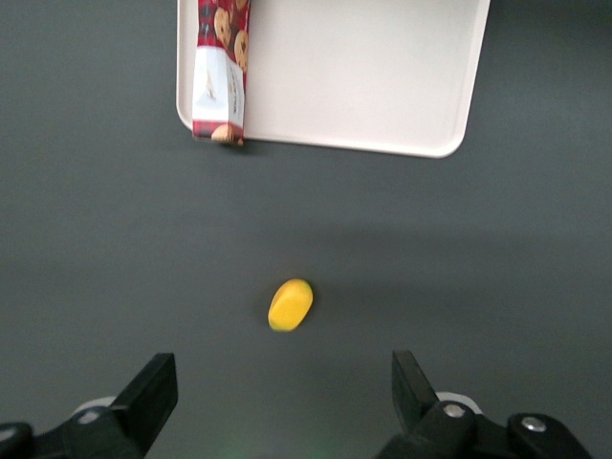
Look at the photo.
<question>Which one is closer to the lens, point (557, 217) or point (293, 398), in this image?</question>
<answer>point (557, 217)</answer>
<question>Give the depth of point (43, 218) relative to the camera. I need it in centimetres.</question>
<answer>52.5</answer>
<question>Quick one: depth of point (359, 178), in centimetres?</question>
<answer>51.2</answer>
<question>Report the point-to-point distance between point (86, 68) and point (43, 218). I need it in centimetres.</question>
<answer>21.8</answer>
